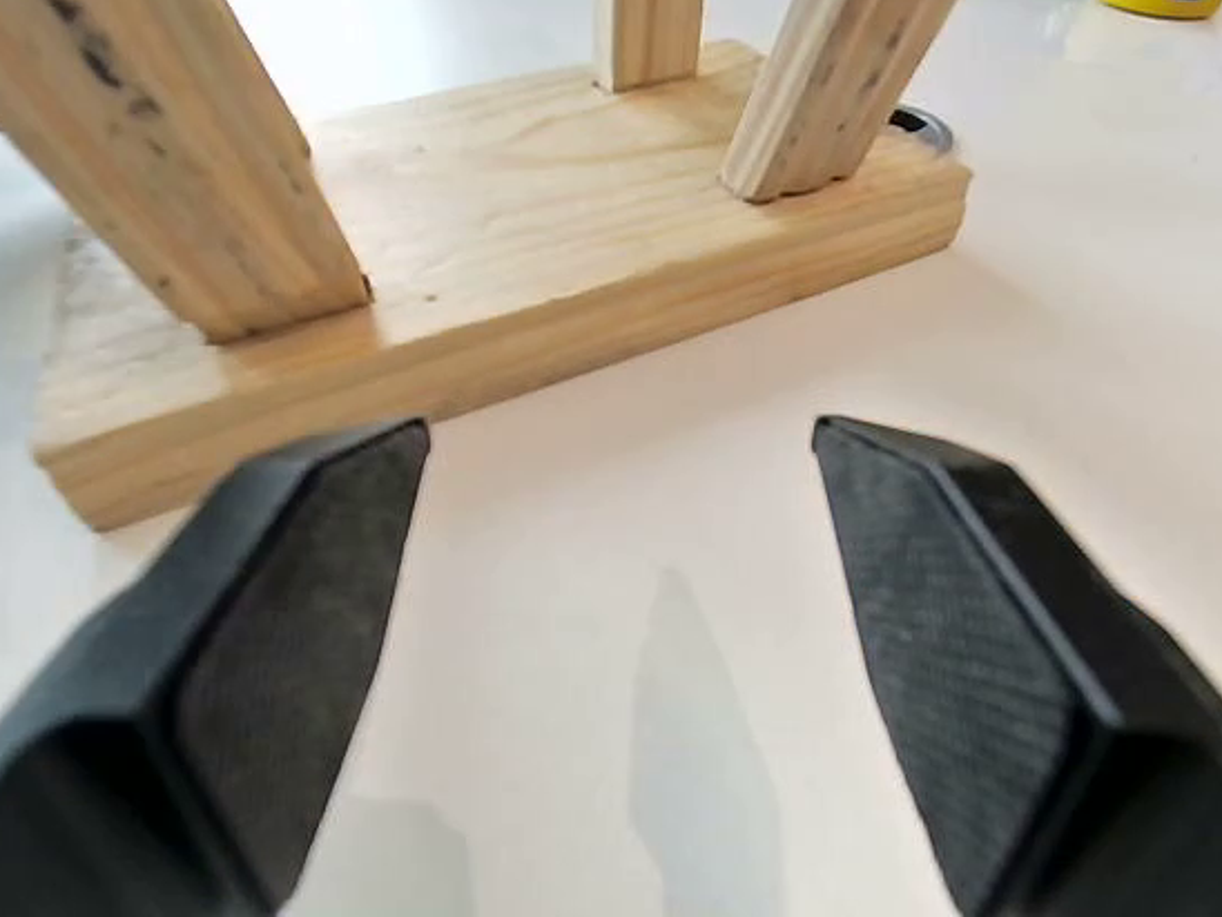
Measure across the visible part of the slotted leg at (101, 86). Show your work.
Actual span ≈ 4.0 cm
Edge pixels: (13, 135), (230, 16)
Span in the image = sqrt((230 - 13)^2 + (135 - 16)^2) = 247 px
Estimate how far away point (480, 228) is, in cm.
18.1
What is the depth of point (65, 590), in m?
0.134
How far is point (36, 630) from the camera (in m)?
0.128
